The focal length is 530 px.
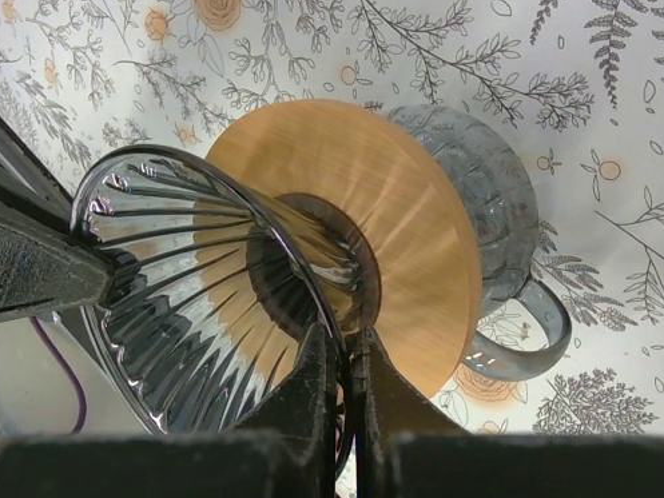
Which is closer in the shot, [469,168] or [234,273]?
[234,273]

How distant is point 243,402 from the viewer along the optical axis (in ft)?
0.622

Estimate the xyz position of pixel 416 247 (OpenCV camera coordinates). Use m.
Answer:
(0.025, 0.000, 0.158)

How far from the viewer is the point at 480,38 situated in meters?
0.232

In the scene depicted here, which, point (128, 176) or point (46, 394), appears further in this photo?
point (46, 394)

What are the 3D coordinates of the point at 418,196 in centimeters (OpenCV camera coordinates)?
(2.6, -1.5, 15.4)

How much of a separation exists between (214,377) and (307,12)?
0.191m

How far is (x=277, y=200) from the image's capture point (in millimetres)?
177

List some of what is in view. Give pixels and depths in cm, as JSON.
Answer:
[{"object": "small handle", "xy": [537, 334], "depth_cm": 26.0}]

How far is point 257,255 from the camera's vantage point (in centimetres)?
19.6

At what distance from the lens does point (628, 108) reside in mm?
208

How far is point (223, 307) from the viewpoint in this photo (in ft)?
0.655

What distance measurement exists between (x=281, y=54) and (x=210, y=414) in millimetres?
198

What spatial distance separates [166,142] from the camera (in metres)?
0.369

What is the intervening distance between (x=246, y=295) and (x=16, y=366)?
0.591m

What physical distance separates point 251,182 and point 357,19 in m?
0.125

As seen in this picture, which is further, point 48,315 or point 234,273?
point 48,315

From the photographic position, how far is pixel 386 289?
165 mm
